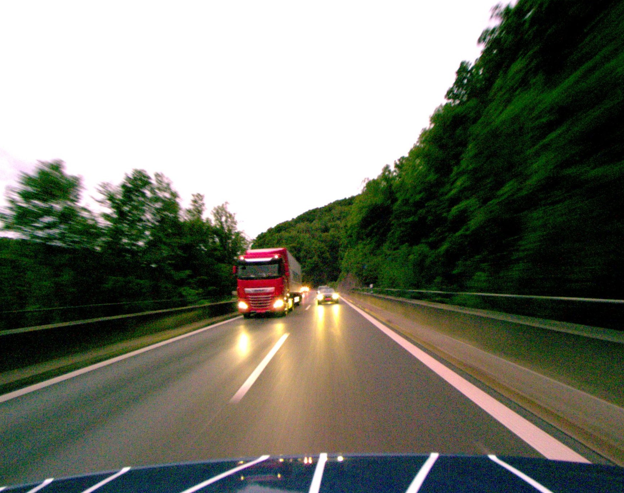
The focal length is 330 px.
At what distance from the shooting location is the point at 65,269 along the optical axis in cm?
4246

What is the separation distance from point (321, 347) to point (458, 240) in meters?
24.8

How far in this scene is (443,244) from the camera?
34.0 m

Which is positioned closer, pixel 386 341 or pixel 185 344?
pixel 386 341

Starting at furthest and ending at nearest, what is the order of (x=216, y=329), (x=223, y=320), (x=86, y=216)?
(x=86, y=216) → (x=223, y=320) → (x=216, y=329)

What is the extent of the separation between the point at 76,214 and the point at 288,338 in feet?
133

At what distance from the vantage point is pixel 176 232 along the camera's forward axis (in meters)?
51.1

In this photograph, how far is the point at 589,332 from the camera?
8.70 m

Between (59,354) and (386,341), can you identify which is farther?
(386,341)

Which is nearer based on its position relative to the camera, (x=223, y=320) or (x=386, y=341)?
(x=386, y=341)

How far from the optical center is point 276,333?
11.9 meters

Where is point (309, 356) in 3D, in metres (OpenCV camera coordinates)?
(-0.05, 2.64, 7.61)

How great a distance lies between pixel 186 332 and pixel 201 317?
11.2 feet

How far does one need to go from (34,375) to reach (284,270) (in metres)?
12.6

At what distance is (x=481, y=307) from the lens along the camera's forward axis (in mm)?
14923

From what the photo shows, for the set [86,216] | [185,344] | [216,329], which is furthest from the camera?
[86,216]

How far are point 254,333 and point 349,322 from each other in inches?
165

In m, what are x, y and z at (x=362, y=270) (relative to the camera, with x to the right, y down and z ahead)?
(7.09, 3.47, 45.28)

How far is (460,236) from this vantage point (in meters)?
29.4

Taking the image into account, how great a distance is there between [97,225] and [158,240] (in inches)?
261

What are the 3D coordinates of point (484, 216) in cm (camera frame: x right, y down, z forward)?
(915, -155, 1735)

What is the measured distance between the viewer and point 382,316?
14119mm

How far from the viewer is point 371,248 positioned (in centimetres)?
4829
